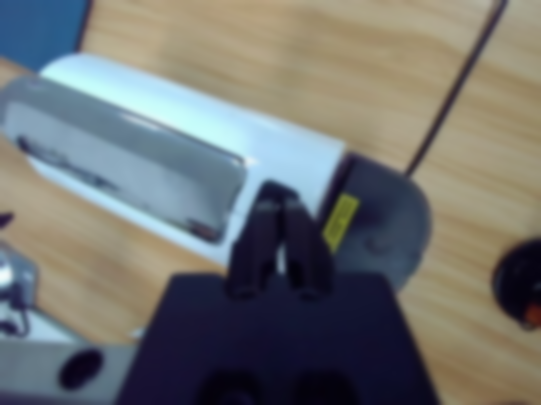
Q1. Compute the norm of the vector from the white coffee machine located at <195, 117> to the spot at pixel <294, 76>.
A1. 23.0 cm

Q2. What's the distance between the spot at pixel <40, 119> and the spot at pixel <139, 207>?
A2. 7.7 cm

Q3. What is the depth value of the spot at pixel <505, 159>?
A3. 28.3 cm

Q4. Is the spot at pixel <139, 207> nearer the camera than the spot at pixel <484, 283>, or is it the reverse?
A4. the spot at pixel <139, 207>

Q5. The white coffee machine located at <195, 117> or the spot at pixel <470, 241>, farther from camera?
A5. the spot at pixel <470, 241>

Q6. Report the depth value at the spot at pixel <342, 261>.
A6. 17.5 cm

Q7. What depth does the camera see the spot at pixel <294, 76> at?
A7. 31.9 cm

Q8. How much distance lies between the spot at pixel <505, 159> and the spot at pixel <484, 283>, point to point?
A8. 15.3 cm

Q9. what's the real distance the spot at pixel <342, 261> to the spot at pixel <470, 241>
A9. 23.1 cm

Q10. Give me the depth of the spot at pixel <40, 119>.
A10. 14.1 cm

